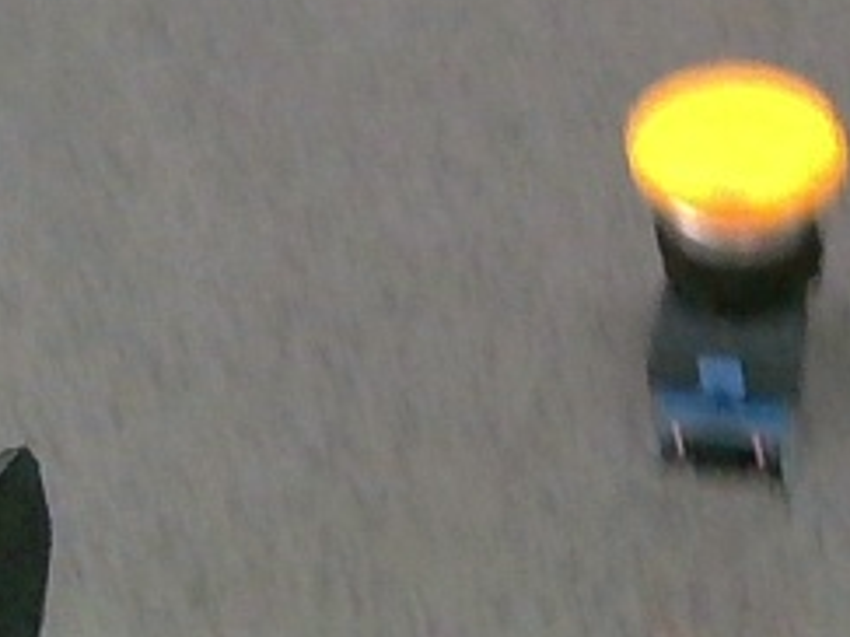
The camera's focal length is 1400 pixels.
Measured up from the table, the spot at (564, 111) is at zero inches.
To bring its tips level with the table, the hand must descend six inches.
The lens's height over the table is nine inches.
